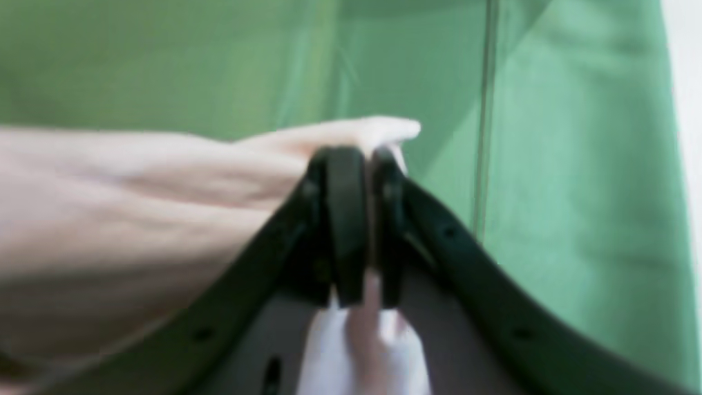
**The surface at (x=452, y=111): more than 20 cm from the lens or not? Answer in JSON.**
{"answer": true}

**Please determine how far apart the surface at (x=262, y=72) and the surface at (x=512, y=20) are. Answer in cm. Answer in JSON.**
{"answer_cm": 21.5}

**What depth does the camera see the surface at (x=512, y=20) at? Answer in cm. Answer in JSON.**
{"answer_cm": 32.0}

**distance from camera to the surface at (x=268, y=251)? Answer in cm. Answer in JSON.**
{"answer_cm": 7.9}

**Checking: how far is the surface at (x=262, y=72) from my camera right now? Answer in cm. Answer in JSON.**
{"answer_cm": 27.1}

